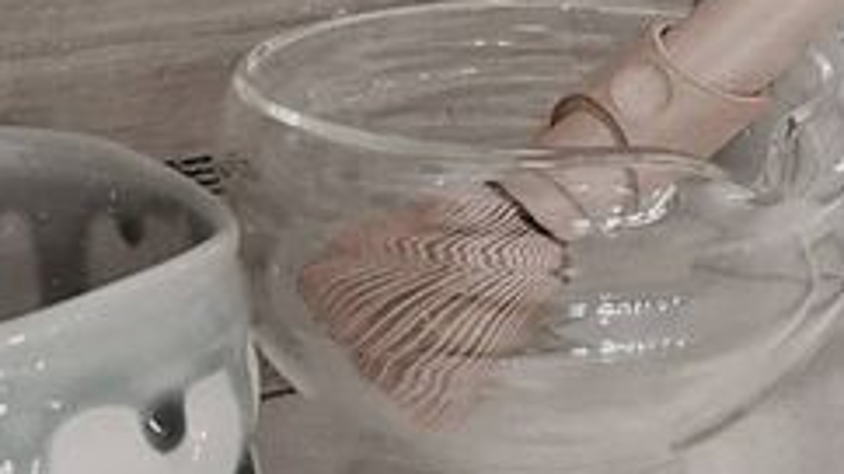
<question>Checking: how far is point column 803, row 221 from my camera right now?
(1) 211.9cm
(2) 885.6cm
(3) 433.2cm
(4) 103.7cm</question>
<answer>(4)</answer>
<question>Depth estimate for the glass matcha bowl @ column 615, row 297, please.
(1) 28.0cm
(2) 102.2cm
(3) 43.1cm
(4) 66.4cm</question>
<answer>(2)</answer>
<question>Is point column 141, row 29 at less than 190cm from the camera?
(1) No
(2) Yes</question>
<answer>(2)</answer>
